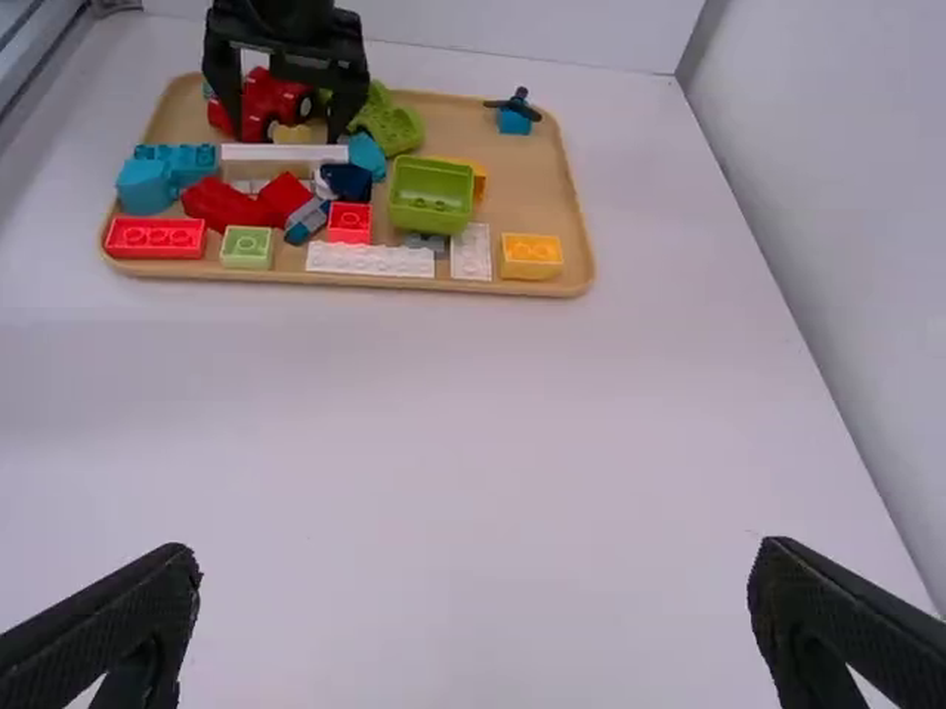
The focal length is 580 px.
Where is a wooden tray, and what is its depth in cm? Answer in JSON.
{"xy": [529, 188], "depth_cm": 54.5}
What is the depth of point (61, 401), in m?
0.353
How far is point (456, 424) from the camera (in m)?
0.386
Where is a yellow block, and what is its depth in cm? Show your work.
Location: (529, 257)
Edges: (501, 257), (562, 257)
Size in pixels = 562 - 501 = 61 px
True size: about 4.9 cm
Distance from the camera = focal length * true size / size in pixels = 580 * 4.9 / 61 = 46.6 cm
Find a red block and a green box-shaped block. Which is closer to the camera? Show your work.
Red block: at (136, 237), depth: about 42.6 cm
Green box-shaped block: at (432, 191), depth: about 47.9 cm
Compare the depths: 42.6 < 47.9
Closer: red block
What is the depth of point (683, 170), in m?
0.610
